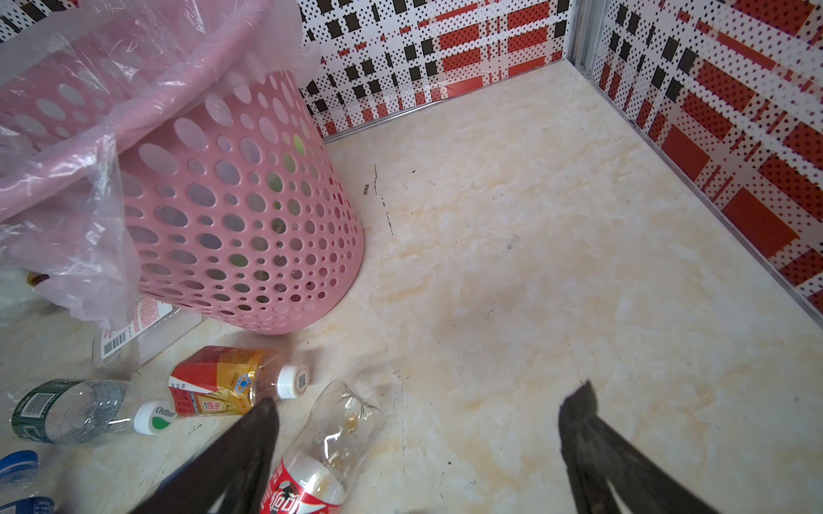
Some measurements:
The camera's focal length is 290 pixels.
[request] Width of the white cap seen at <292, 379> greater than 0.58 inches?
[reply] yes
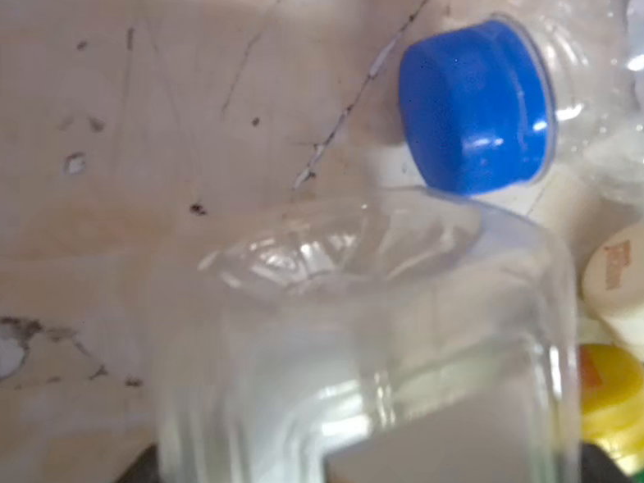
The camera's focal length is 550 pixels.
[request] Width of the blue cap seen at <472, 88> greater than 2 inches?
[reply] no
